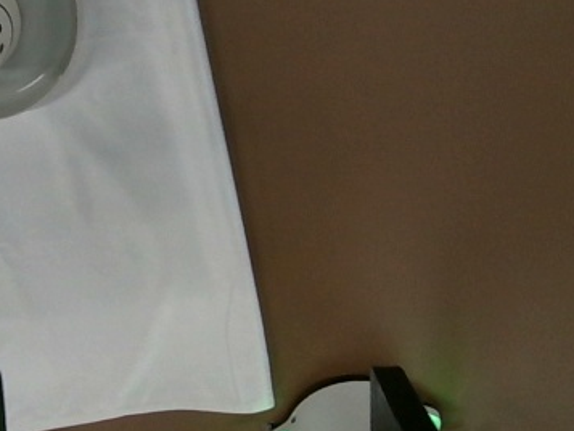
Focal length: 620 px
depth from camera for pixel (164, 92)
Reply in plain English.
About 0.50 m from the camera.

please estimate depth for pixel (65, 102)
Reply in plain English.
0.50 m or so.

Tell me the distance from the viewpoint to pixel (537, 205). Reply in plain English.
Roughly 0.59 m from the viewpoint.

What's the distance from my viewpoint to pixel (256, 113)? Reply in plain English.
Roughly 0.52 m from the viewpoint.

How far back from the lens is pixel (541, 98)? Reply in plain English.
0.54 m or so.

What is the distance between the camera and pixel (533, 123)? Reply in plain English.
It's 0.55 m away.

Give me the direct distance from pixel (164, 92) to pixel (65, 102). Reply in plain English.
Somewhere around 0.09 m.

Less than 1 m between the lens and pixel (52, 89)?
yes

